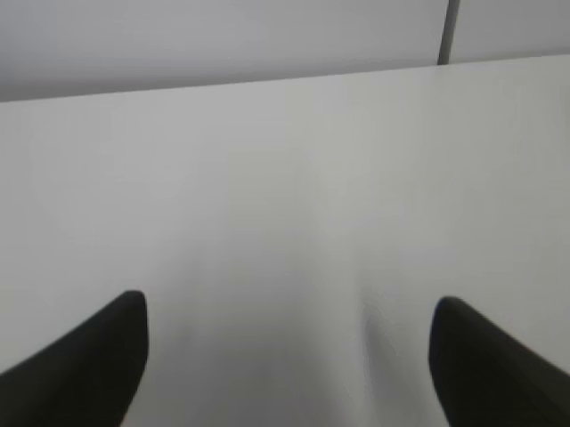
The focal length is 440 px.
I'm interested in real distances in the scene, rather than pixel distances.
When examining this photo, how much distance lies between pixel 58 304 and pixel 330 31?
10.00 inches

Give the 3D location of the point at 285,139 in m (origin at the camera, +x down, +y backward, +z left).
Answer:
(-0.042, -0.307, 0.000)

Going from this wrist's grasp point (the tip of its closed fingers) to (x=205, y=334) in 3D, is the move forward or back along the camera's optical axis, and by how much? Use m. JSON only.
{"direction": "forward", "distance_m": 0.090}

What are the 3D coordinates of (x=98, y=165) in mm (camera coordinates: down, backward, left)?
(-22, -303, 129)

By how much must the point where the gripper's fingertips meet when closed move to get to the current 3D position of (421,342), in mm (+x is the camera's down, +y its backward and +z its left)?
(30, -81, -59)

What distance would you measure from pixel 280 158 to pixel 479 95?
15.6cm

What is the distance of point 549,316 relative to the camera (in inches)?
8.06

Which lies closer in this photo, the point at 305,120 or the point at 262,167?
the point at 262,167

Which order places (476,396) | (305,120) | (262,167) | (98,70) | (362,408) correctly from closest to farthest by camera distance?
(476,396) < (362,408) < (262,167) < (305,120) < (98,70)

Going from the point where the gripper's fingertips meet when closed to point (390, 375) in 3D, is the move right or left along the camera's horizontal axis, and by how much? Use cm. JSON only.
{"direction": "right", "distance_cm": 4.3}

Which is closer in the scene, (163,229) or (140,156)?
(163,229)

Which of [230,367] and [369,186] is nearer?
[230,367]

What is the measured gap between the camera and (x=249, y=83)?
36.1 cm

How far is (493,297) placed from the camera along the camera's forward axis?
0.213 meters

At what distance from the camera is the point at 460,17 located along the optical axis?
31.9cm

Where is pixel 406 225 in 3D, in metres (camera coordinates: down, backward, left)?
(0.015, -0.247, -0.068)

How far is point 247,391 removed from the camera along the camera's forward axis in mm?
191

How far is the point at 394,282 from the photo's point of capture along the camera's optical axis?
0.223 meters

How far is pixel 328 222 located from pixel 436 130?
4.37 inches

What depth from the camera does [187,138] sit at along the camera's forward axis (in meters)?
0.317

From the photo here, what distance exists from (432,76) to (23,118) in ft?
1.063

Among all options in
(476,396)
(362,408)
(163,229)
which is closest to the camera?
(476,396)

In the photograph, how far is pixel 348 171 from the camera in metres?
0.280

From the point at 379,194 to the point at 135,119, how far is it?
0.641 feet

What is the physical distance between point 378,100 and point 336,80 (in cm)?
4.3

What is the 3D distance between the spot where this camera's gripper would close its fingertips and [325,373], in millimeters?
87

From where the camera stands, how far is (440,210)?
0.829 feet
